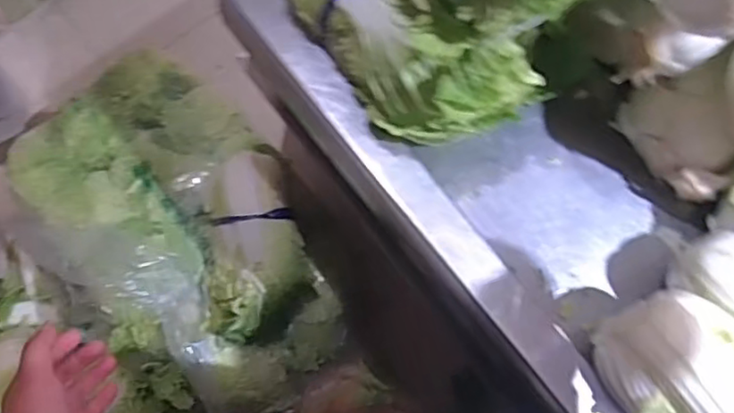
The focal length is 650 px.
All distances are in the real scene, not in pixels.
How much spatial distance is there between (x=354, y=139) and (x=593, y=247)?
0.936 feet

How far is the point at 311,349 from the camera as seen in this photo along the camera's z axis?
1.174m

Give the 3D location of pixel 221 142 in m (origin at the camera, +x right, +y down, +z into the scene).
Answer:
(-0.274, -0.120, 1.218)

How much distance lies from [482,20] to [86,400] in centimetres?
47.7

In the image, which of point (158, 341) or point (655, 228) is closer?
point (655, 228)

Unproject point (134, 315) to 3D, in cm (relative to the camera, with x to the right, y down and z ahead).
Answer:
(-41.7, 19.5, 115.0)

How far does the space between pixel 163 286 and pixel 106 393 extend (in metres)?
0.577

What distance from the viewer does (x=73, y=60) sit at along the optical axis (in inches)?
59.22

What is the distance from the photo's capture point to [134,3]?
4.969 feet

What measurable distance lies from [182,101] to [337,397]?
2.196ft

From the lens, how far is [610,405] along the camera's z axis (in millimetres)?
618

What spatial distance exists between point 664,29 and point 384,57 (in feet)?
0.804

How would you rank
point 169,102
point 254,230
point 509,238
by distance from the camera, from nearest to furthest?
point 509,238, point 254,230, point 169,102

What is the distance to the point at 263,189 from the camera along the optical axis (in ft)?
3.515

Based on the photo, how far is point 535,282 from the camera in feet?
2.295

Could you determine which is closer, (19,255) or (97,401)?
(97,401)

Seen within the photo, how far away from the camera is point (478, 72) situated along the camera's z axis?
1.851 feet

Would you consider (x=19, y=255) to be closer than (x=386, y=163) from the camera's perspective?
No

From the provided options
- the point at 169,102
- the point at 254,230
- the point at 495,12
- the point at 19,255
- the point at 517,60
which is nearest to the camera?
the point at 495,12

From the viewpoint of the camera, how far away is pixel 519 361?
644 mm

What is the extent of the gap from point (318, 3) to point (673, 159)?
38.7cm

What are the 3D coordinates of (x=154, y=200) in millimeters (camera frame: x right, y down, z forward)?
(-393, -11, 1190)

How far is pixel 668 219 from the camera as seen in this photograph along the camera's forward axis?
724mm
